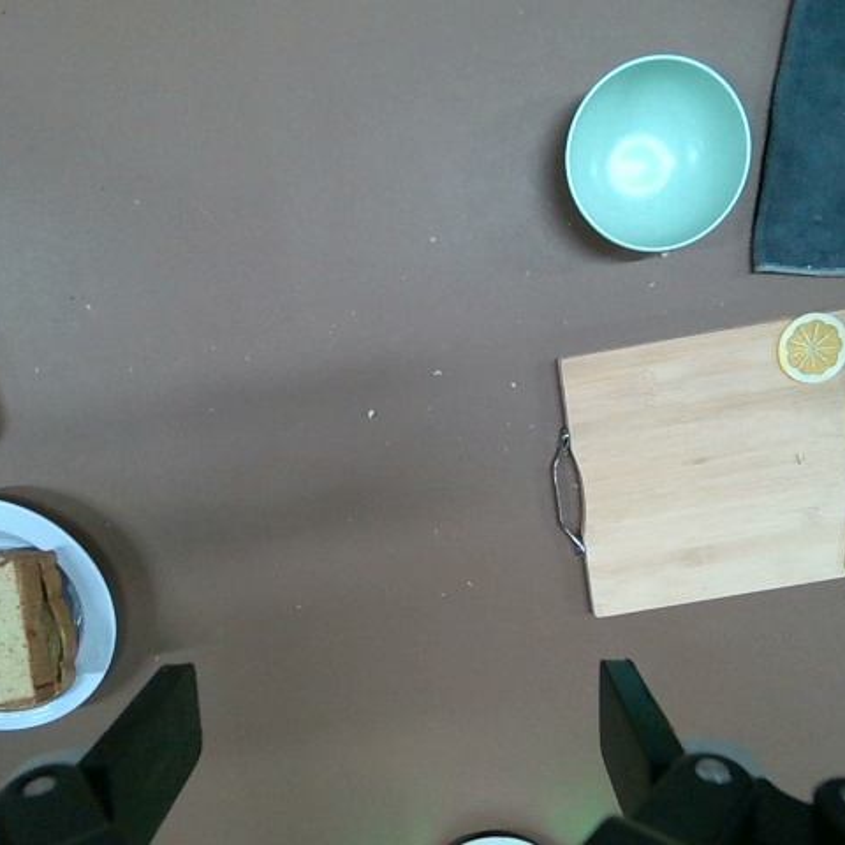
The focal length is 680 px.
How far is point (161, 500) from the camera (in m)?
0.598
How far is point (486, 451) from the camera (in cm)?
58.9
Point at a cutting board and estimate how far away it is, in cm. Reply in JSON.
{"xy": [717, 462], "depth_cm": 57.9}
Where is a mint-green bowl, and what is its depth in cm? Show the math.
Location: (659, 139)
Endpoints: (572, 195), (744, 110)
Size in the image = sqrt((744 - 572)^2 + (195 - 110)^2) = 192 px
Real size ≈ 13.4 cm
Distance from the camera = focal length * real size / size in the image = 680 * 13.4 / 192 = 47.5 cm
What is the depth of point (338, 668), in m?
0.635
